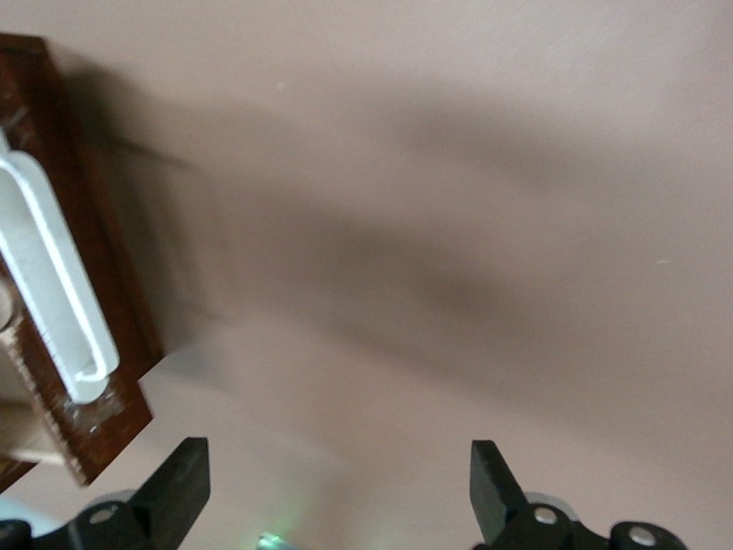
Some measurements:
in the picture how much farther away the spot at [336, 378] is than the long white bar handle near [57, 275]
[mm]
=> 167
What's the distance from my viewpoint to the spot at [52, 339] (mm)?
=> 333
Distance between the long white bar handle near [57, 275] and the spot at [504, 340] please
[mm]
=> 369
Let me know the depth of the spot at [510, 453]. [mm]
=> 469
